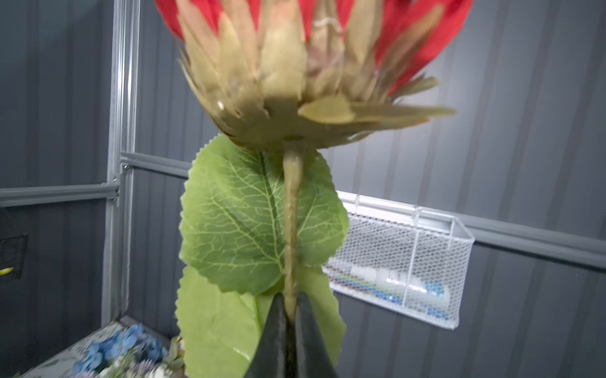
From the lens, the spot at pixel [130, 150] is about 622 mm away.
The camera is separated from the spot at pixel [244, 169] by 90 mm.
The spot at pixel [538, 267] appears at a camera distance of 323 mm.
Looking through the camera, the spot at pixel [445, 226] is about 339 mm away.
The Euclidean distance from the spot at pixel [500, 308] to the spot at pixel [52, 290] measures 965 mm.
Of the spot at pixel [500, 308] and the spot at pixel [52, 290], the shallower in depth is the spot at pixel [500, 308].
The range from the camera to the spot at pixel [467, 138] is 343 mm.
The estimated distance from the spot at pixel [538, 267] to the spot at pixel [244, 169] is 475 mm.
